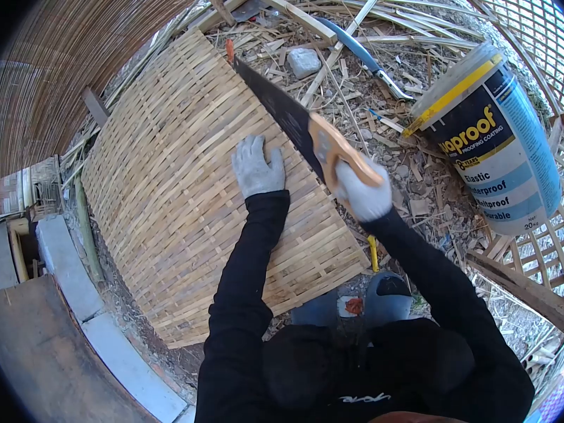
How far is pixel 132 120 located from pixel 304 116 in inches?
26.47

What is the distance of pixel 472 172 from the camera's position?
0.316 metres

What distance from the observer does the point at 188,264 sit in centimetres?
60.2

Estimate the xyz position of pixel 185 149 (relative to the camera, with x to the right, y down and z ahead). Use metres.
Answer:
(-0.281, -0.177, 0.564)

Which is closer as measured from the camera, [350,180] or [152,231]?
[350,180]

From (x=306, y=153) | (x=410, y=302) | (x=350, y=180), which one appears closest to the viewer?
(x=350, y=180)

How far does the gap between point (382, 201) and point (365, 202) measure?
0.028 metres

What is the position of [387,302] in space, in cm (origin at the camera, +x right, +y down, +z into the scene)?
(27.6, 24.2, 48.8)

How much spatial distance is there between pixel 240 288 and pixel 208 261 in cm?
28.3

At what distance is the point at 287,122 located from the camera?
0.447m

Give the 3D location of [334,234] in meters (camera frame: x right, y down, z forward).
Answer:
(0.120, 0.053, 0.484)

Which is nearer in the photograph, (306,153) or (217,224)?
(306,153)

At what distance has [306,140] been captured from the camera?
414 mm

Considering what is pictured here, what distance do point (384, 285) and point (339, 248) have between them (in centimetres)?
17.5

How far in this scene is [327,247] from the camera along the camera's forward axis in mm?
491

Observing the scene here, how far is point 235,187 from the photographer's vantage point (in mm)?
533

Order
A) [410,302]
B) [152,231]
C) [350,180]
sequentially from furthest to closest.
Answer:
[152,231] > [410,302] > [350,180]

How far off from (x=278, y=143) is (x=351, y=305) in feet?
1.529

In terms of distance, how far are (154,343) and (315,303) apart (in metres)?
0.858

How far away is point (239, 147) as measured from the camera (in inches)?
19.32

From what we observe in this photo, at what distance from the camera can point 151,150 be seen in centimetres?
59.9

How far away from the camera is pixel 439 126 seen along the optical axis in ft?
1.061

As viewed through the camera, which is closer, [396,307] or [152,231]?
[396,307]
